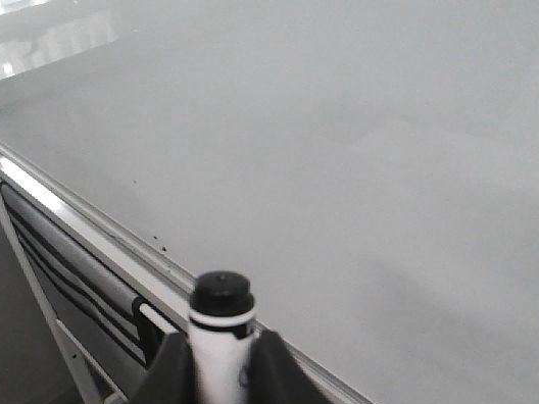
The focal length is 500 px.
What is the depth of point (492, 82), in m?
0.141
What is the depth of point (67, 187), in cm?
49.3
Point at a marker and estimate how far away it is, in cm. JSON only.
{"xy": [222, 313], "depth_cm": 10.4}
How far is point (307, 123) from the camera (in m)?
0.203
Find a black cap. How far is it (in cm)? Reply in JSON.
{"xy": [222, 291], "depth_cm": 10.5}
